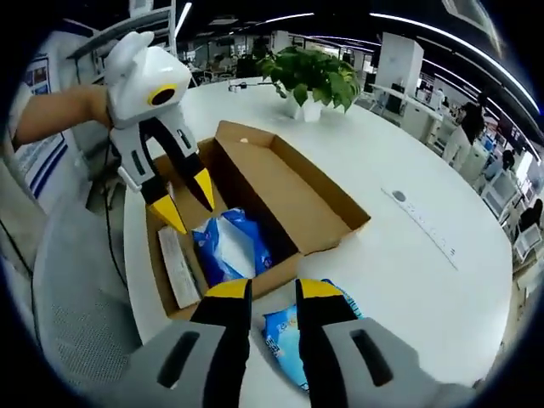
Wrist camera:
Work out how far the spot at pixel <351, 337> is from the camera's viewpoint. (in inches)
Around 1.9in.
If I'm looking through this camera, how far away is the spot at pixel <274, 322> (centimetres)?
Approximately 16.2cm.
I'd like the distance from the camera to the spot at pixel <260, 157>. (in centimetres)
I'd say 35.5cm.
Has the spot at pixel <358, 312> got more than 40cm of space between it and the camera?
no
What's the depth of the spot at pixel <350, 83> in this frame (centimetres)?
About 49.1cm from the camera.
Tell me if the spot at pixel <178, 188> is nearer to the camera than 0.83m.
yes
